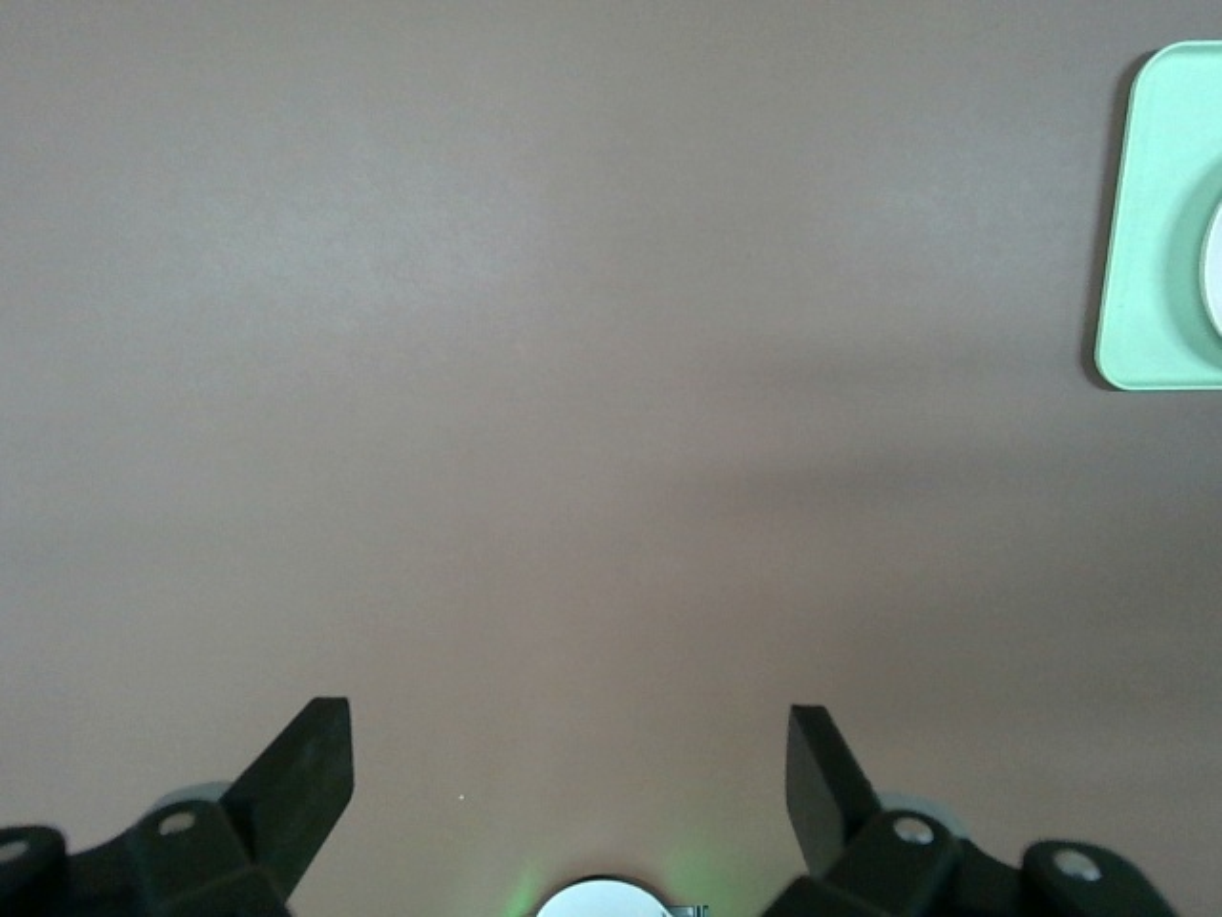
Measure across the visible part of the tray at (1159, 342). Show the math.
True size: about 26.1 cm
Edges: (1158, 54), (1158, 388)
Size in the image = 388 - 54 = 334 px
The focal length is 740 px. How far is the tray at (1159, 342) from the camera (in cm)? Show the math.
Depth = focal length * true size / size in the image = 740 * 26.1 / 334 = 57.8 cm
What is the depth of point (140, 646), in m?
0.668
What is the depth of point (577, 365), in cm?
61.8
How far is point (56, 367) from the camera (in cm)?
61.2
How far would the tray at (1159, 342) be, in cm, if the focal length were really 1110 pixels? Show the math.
Depth = focal length * true size / size in the image = 1110 * 26.1 / 334 = 86.7 cm
